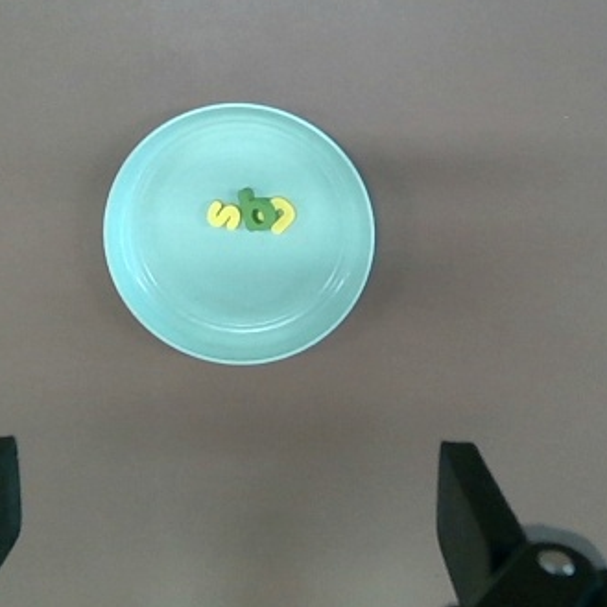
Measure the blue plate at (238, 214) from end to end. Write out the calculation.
Physical span ≈ 19.8 cm
Edge pixels: (104, 234), (373, 234)
Apparent span = 373 − 104 = 269 px
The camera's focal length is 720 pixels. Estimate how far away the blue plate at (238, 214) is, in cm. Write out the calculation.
Depth = focal length × physical span / apparent span = 720 × 19.8 / 269 = 53.0 cm
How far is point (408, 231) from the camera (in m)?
0.544
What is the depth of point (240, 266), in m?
0.547
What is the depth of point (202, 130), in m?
0.522
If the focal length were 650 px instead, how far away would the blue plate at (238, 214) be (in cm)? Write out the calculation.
Depth = focal length × physical span / apparent span = 650 × 19.8 / 269 = 47.8 cm
